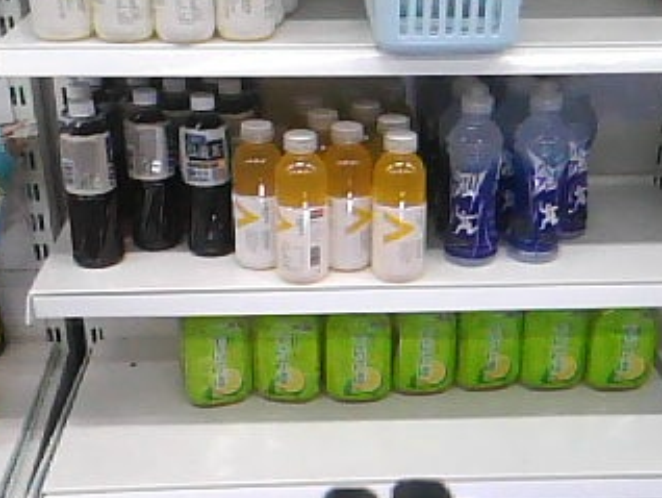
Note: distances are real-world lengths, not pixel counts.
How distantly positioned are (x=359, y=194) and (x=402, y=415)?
1.229 ft

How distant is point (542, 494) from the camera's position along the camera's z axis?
1340 millimetres

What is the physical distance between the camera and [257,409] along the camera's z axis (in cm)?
148.4

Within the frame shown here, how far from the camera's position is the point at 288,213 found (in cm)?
124.0

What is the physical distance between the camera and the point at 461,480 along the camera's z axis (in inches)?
52.53

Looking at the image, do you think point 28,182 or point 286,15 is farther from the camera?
point 28,182

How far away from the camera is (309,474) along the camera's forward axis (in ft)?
4.429

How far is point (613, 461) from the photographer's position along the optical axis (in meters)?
1.366

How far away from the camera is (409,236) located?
1254 millimetres

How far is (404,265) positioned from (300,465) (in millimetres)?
314

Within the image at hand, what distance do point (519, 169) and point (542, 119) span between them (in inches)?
2.76

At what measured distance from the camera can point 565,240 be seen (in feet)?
4.595

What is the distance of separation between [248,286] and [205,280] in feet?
0.190

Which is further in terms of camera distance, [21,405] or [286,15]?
[21,405]

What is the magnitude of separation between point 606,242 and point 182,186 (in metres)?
0.580

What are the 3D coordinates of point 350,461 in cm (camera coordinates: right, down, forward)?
(2.6, 28.8, 137.3)

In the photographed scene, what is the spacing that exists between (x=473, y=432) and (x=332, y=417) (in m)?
0.203

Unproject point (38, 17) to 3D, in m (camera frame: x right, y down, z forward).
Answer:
(-0.317, -0.250, 1.151)

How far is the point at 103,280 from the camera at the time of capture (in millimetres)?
1301

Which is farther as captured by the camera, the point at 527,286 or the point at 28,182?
the point at 28,182

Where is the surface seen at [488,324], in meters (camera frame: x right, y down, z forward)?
(0.225, 0.109, 1.463)
